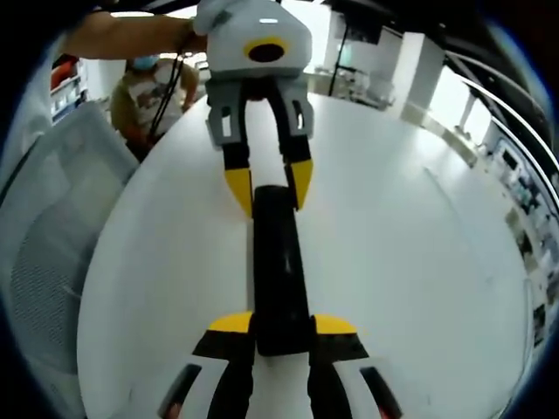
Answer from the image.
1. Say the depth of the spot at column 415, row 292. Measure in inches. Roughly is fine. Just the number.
6
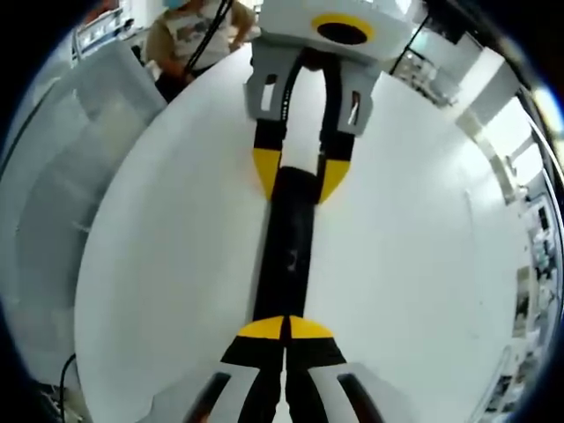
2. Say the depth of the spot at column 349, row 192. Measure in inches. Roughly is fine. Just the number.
7
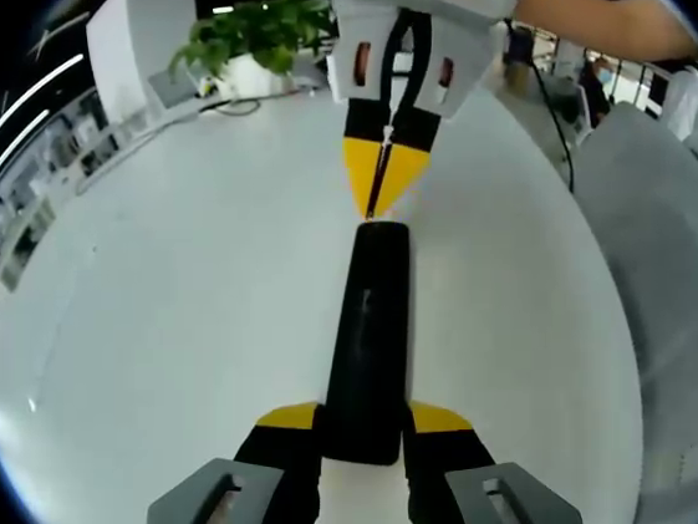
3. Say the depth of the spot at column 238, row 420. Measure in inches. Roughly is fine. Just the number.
5
